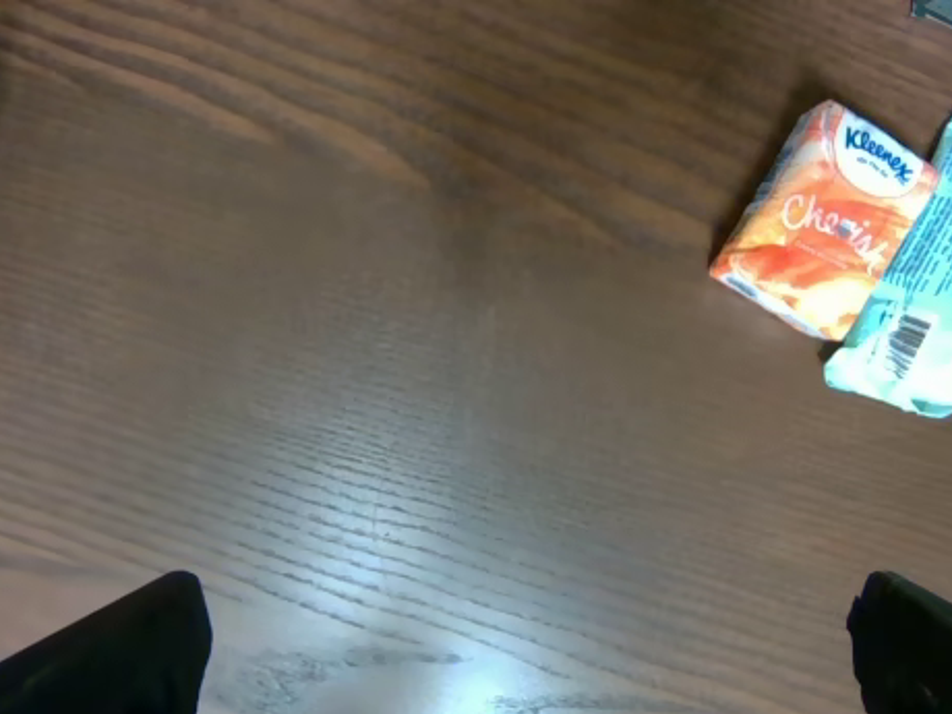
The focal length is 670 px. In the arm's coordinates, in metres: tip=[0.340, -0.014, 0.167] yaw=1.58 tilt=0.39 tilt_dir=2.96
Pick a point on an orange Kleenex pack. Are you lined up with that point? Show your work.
Orange Kleenex pack: pixel (824, 220)
Spot straight below the gripper: (484, 427)
Gap right in the image ≈ 0.121 m
Gap up in the image ≈ 0.080 m
Image right, in the arm's axes = (cos(yaw), sin(yaw)) = (cos(1.58), sin(1.58)) = (-0.009, 1.000)
Image up, in the arm's axes = (-sin(yaw), cos(yaw)) = (-1.000, -0.009)
Move = gap right · image right + gap up · image up = 0.121 · (-0.009, 1.000) + 0.080 · (-1.000, -0.009) = (-0.081, 0.120) m
Target = tip + move = (0.340, -0.014) + (-0.081, 0.120) = (0.259, 0.106) m
Distance to move = √((-0.081)² + 0.120²) = 0.145 m
Lined up (within 0.02 m)? 0.145 ≥ 0.02, so no
